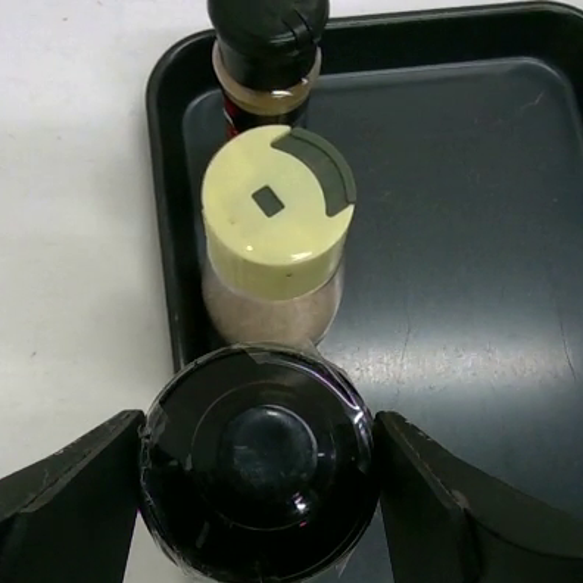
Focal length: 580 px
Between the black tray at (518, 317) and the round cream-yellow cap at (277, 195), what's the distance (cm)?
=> 16.4 cm
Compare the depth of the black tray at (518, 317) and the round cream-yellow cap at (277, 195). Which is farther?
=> The black tray
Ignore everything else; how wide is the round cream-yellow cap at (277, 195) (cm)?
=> 4.5 cm
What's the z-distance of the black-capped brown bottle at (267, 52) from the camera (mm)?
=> 189 mm
